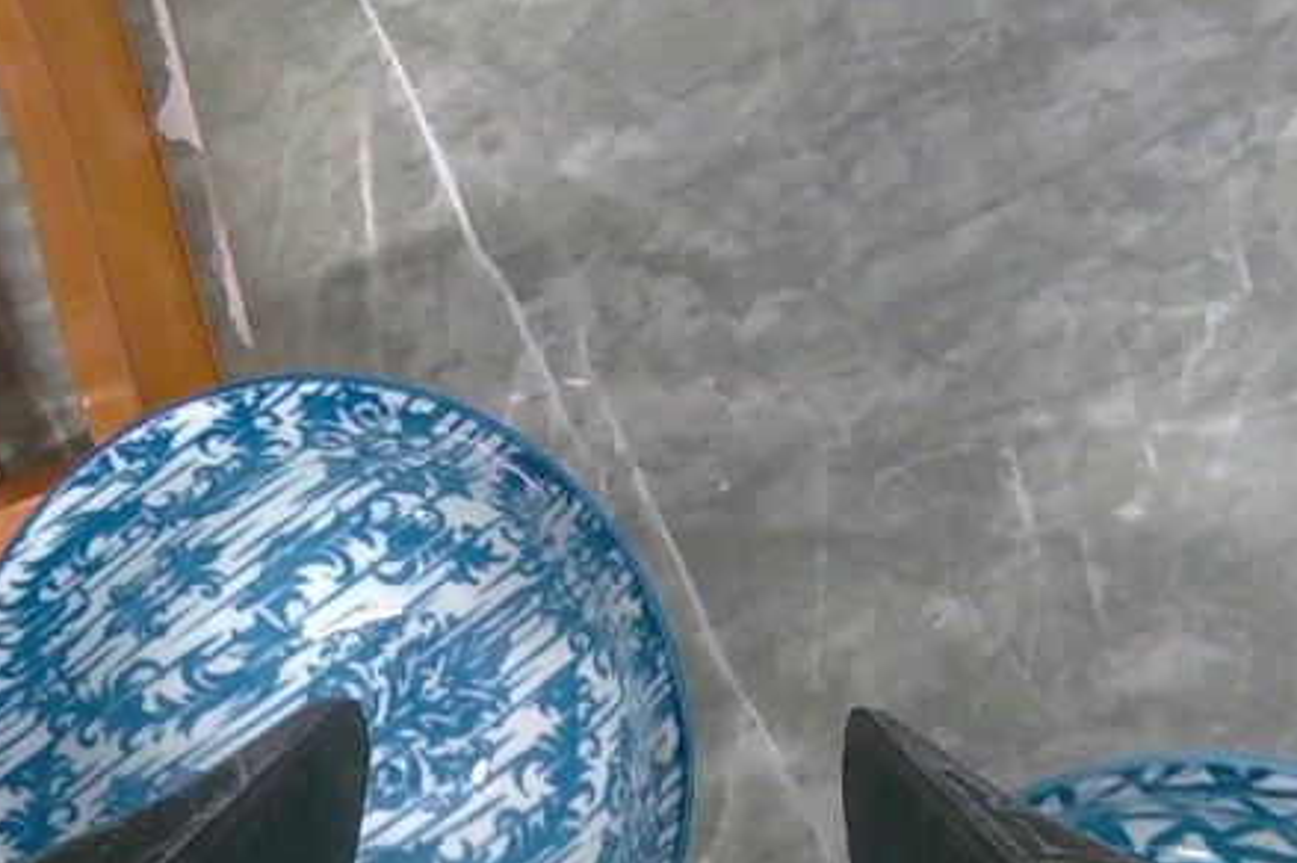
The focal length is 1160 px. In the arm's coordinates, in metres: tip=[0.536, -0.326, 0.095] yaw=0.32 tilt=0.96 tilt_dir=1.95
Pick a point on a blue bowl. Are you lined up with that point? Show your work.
Blue bowl: pixel (282, 542)
Where the gripper would land if lowered straight down: (639, 732)
Error right in the picture ≈ -0.068 m
Error up in the picture ≈ 0.033 m
Picture right, in the arm's axes = (cos(yaw), sin(yaw)) = (cos(0.32), sin(0.32)) = (0.949, 0.315)
Picture up, in the arm's axes = (-sin(yaw), cos(yaw)) = (-0.315, 0.949)
Move = error right × picture right + error up × picture up = -0.068 × (0.949, 0.315) + 0.033 × (-0.315, 0.949) = (-0.075, 0.010) m
Goal = tip + move = (0.536, -0.326) + (-0.075, 0.010) = (0.461, -0.316) m
Distance to move = √((-0.075)² + 0.010²) = 0.076 m
Lined up (within 0.02 m)? 0.076 ≥ 0.02, so no
